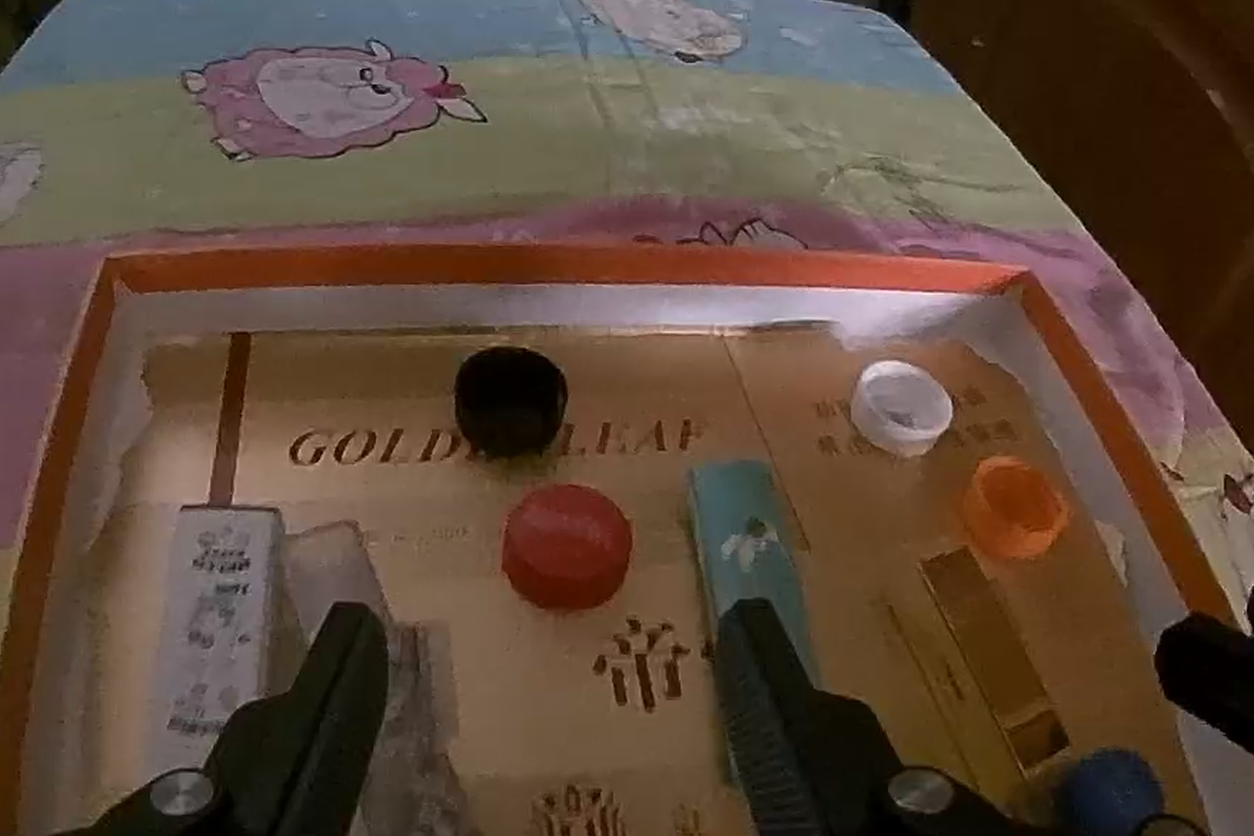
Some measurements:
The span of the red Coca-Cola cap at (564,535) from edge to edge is 29 mm.
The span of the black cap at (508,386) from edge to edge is 29 mm.
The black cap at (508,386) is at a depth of 234 mm.
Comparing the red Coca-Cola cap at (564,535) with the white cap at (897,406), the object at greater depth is the white cap.
